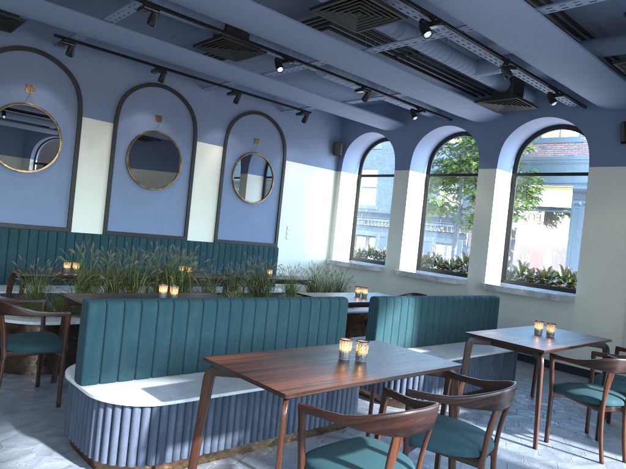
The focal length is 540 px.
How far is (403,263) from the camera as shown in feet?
30.2

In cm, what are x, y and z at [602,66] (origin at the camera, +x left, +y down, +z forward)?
(-293, -170, 549)

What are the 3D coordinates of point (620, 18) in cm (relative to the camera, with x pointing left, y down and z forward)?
(-305, -214, 538)

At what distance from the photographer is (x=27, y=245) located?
674 centimetres

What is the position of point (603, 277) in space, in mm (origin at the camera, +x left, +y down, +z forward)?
(-3642, 540, 6793)

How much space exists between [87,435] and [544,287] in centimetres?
661

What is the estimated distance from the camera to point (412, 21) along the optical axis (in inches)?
235

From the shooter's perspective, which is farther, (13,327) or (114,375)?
(13,327)

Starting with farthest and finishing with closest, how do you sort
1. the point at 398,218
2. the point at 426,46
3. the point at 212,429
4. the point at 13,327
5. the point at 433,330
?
1. the point at 398,218
2. the point at 426,46
3. the point at 433,330
4. the point at 13,327
5. the point at 212,429

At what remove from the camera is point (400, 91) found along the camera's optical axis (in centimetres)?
703

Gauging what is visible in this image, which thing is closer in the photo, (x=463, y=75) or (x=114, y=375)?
(x=114, y=375)

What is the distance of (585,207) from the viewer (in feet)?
23.0

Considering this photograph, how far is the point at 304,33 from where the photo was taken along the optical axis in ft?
17.6

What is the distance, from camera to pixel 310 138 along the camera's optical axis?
989 centimetres

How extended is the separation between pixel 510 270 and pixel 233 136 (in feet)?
15.8

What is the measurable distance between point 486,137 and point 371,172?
2756mm

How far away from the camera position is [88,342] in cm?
316

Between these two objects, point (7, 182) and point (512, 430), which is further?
point (7, 182)

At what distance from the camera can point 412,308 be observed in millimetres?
5244

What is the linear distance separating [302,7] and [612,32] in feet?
10.8

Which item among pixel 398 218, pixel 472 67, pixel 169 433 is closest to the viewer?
pixel 169 433

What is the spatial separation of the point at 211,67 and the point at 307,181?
3502 mm

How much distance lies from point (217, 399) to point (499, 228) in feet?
19.7
